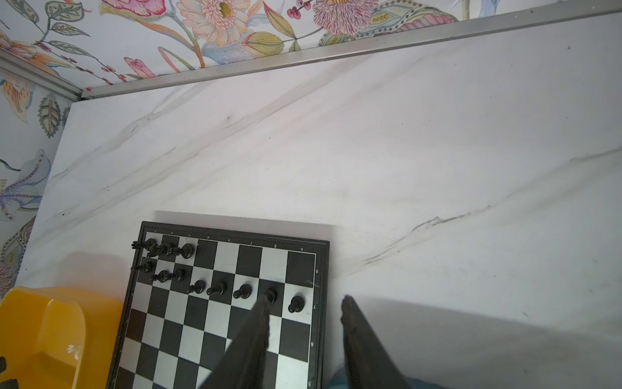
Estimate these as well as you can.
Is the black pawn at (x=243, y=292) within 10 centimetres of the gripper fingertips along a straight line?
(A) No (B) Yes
(A) No
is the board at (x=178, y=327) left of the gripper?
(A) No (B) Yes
(B) Yes
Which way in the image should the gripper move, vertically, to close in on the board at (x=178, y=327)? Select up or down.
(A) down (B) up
(A) down
